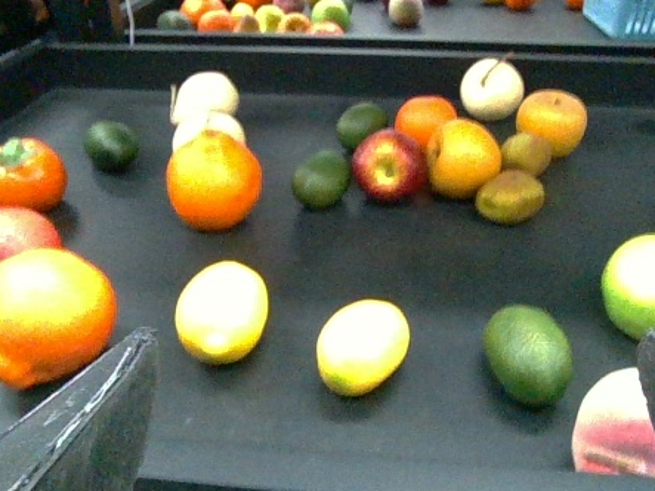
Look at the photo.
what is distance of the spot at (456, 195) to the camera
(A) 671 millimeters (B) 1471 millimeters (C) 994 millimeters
A
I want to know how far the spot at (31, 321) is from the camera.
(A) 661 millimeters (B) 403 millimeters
B
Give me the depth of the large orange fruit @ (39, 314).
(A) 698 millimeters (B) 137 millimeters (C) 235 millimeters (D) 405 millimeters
D
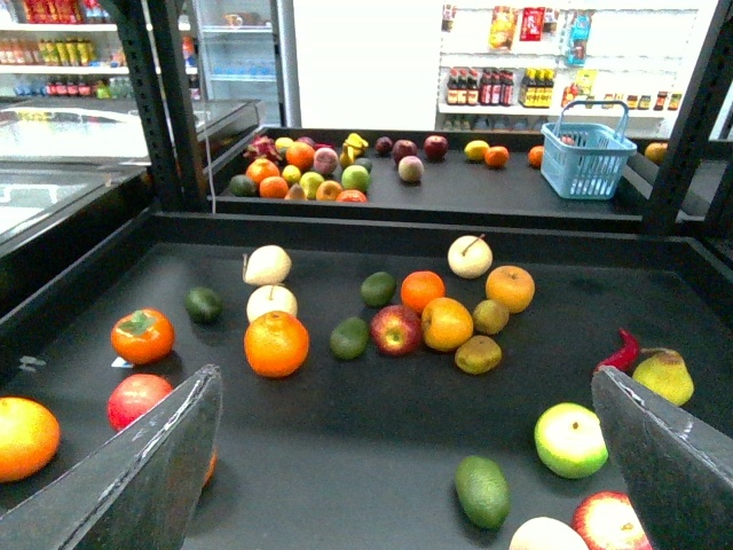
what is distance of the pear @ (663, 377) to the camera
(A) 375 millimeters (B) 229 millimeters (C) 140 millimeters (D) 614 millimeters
D
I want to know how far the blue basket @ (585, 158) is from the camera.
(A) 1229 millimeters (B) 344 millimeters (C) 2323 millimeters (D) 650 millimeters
A
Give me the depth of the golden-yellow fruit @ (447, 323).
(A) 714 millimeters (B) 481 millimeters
A
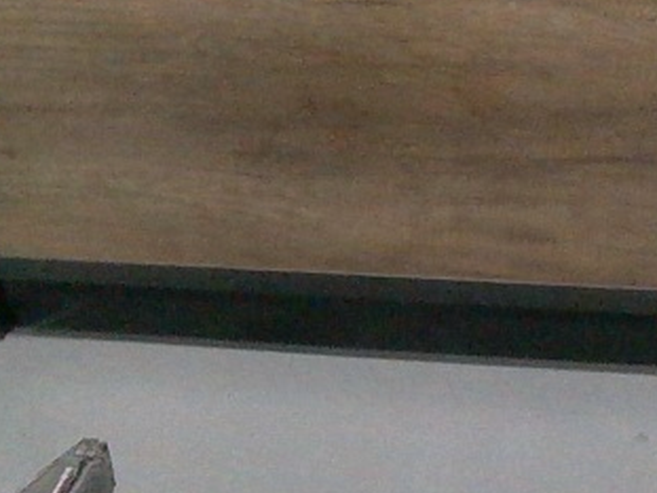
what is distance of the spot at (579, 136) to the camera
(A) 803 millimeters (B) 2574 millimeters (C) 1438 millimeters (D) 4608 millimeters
A
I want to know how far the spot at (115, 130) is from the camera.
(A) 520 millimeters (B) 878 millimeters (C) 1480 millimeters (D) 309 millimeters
B
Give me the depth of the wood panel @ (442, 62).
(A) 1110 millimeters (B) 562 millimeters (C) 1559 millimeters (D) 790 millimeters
D
